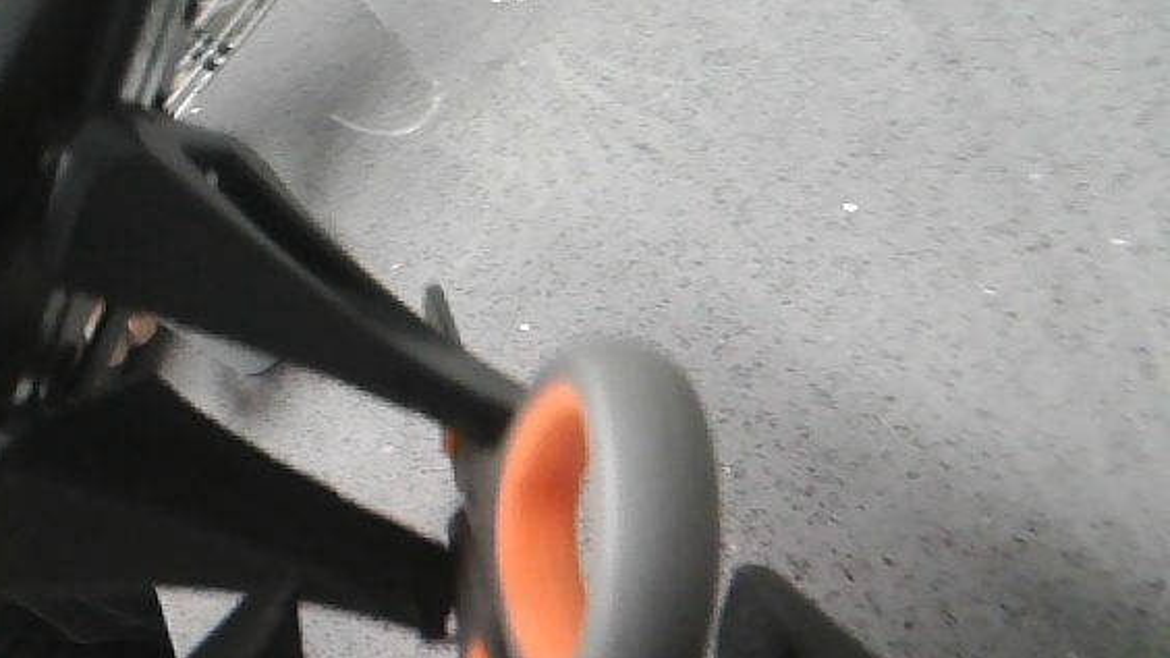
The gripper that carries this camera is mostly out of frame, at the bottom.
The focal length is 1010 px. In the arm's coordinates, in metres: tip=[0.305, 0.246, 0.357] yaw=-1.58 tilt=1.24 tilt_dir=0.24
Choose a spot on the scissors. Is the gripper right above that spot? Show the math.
Scissors: pixel (581, 642)
Where the gripper would land: (519, 649)
Error right in the picture ~ 0.017 m
Error up in the picture ~ -0.012 m
Picture right, in the arm's axes = (cos(yaw), sin(yaw)) = (cos(-1.58), sin(-1.58)) = (-0.009, -1.000)
Picture up, in the arm's axes = (-sin(yaw), cos(yaw)) = (1.000, -0.009)
Move = error right * picture right + error up * picture up = 0.017 * (-0.009, -1.000) + (-0.012) * (1.000, -0.009) = (-0.012, -0.017) m
Target = tip + move = (0.305, 0.246) + (-0.012, -0.017) = (0.293, 0.229) m
Length of the move = sqrt((-0.012)**2 + (-0.017)**2) = 0.021 m
Lined up (within 0.02 m)? 0.021 >= 0.02, so no
